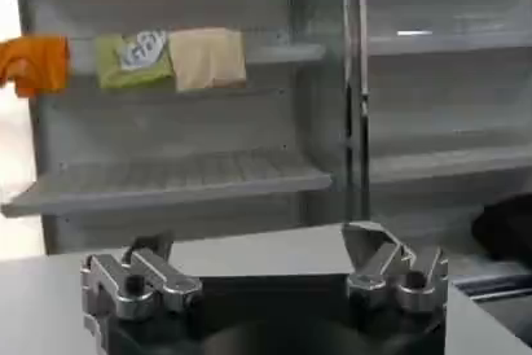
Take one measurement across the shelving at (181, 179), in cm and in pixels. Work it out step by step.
Physical span ~ 87.2 cm
Edge pixels: (19, 194), (315, 168)
Apparent span = sqrt((315 - 19)**2 + (194 - 168)**2) = 297 px
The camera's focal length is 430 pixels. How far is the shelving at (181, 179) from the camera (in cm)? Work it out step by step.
Distance = focal length * physical span / apparent span = 430 * 87.2 / 297 = 126.2 cm
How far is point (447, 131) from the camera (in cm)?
166.4
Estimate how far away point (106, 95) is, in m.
1.482
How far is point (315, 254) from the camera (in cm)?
59.1
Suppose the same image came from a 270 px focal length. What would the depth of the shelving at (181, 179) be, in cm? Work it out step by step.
Distance = focal length * physical span / apparent span = 270 * 87.2 / 297 = 79.3 cm
